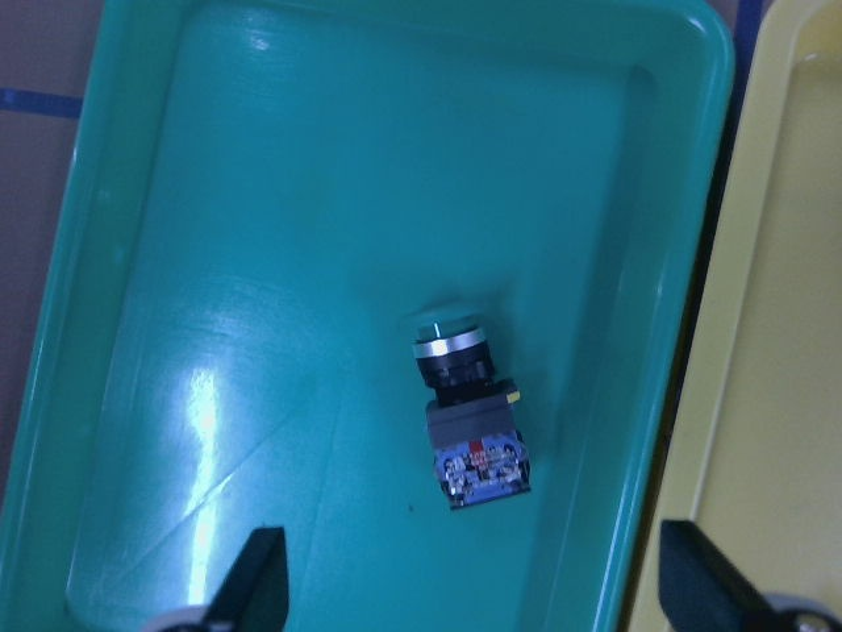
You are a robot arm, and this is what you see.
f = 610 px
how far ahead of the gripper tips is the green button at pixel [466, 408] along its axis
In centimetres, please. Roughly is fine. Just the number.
7
